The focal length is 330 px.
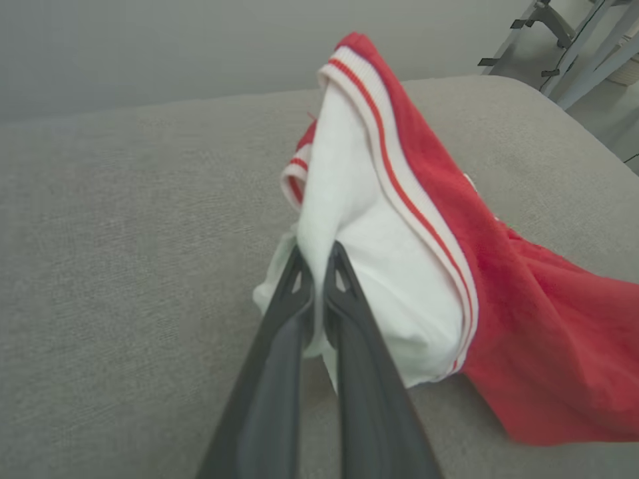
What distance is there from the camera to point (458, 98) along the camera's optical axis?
0.470 metres

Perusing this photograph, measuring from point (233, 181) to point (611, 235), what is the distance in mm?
422

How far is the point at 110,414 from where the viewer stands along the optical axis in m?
0.158

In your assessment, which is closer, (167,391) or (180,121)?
(167,391)

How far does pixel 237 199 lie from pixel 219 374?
0.127 metres

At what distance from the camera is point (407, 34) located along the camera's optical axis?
56.7cm

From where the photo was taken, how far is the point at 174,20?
1.284ft

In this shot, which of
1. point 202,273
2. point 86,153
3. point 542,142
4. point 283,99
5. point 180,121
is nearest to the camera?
point 202,273

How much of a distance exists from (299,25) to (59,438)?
0.534 metres

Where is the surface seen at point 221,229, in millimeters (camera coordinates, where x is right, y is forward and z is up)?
(-71, 231, 8)

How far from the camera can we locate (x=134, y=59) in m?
0.410

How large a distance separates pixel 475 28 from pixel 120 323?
76.6cm

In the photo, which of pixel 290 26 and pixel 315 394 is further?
pixel 290 26

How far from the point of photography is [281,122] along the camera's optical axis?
0.321 m

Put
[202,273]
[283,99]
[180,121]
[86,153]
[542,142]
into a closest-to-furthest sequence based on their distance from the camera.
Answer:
1. [202,273]
2. [86,153]
3. [180,121]
4. [283,99]
5. [542,142]

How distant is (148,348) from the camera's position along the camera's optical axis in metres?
0.178

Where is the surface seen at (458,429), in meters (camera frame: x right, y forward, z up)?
(0.088, 0.210, -0.121)

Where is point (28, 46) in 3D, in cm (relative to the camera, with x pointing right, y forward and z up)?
(-34.0, 34.3, 22.7)

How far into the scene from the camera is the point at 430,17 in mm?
557

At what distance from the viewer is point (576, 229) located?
0.367 m

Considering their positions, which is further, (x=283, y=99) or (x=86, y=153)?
(x=283, y=99)

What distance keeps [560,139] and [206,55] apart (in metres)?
0.529

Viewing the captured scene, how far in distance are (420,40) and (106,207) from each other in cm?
61.1
